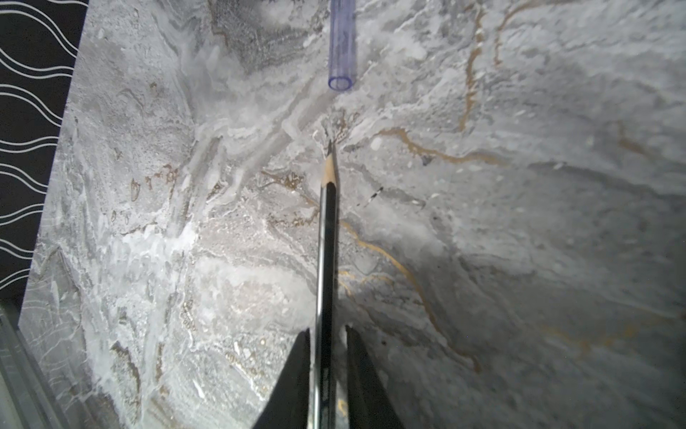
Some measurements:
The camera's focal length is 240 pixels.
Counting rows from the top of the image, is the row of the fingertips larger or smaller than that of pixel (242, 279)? The row number is larger for the fingertips.
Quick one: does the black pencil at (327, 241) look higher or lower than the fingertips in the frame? The black pencil at (327, 241) is higher in the frame.
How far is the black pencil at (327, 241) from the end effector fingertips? 39 mm in a straight line.
